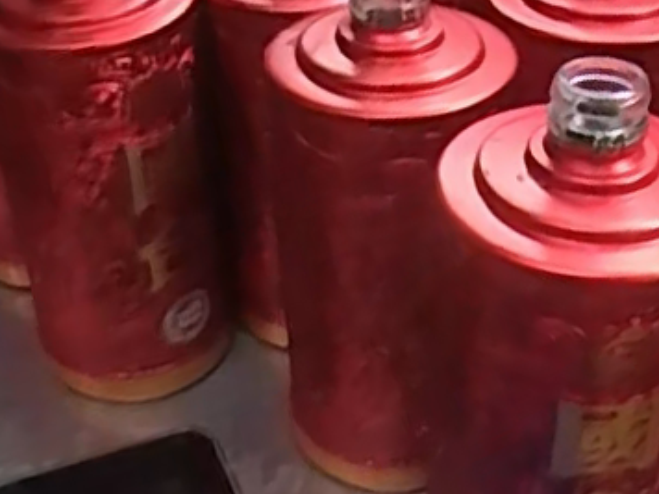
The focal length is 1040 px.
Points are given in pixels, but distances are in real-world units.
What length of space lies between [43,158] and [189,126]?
0.056m

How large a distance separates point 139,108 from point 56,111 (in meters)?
0.030

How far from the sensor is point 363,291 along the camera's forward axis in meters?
0.363

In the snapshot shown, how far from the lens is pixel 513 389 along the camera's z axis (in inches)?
11.22

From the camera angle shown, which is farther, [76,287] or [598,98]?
[76,287]

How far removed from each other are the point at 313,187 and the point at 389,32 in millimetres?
58

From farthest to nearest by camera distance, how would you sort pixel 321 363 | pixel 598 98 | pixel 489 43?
pixel 321 363 > pixel 489 43 > pixel 598 98

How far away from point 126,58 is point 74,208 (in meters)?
0.069

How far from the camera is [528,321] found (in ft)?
0.887

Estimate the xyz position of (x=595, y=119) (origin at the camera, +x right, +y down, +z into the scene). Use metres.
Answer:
(0.069, -0.033, 0.265)

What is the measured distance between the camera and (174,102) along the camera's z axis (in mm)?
398

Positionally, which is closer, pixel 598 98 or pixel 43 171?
pixel 598 98

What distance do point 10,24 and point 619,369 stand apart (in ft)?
0.809

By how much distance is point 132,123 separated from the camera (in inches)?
15.39

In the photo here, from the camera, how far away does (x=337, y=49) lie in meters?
0.354

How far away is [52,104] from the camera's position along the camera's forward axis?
1.228ft

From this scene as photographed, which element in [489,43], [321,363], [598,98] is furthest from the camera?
[321,363]

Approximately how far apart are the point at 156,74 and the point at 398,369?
140 mm

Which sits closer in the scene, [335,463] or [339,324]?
[339,324]

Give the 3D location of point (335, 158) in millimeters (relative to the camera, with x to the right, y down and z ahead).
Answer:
(2, -28, 333)

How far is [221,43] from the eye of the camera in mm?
405

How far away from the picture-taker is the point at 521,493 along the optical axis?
11.92 inches

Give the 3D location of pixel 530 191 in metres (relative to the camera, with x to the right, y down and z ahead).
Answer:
(0.054, -0.015, 0.278)
